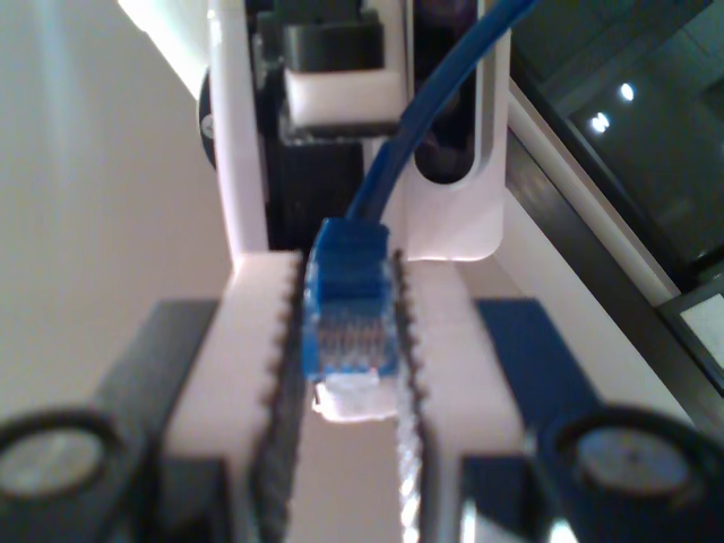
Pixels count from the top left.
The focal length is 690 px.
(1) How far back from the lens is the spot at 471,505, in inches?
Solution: 2.6 in
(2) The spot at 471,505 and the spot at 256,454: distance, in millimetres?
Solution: 23 mm
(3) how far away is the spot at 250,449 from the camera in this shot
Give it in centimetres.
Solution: 7.2 cm
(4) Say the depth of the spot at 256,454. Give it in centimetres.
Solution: 7.3 cm
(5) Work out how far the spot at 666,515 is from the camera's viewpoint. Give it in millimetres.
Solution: 58 mm
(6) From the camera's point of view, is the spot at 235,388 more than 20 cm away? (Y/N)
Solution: N
